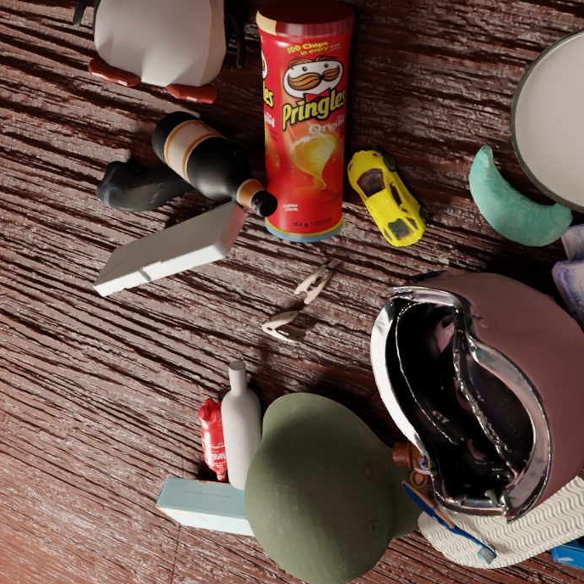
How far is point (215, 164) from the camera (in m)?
0.751
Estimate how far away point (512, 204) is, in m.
0.683
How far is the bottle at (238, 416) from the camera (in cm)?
102.8
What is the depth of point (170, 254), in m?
0.825
